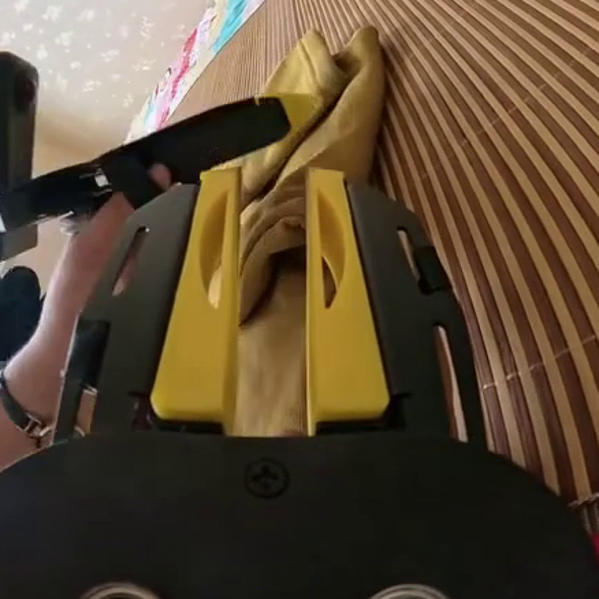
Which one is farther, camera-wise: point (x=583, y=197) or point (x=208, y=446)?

Point (x=583, y=197).

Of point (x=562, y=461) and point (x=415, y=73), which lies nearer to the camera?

Point (x=562, y=461).

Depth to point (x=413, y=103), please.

About 190 mm.

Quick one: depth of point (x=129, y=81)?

About 1477 mm.

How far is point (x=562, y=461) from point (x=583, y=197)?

About 83 mm.

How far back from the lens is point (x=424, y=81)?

About 186 mm.

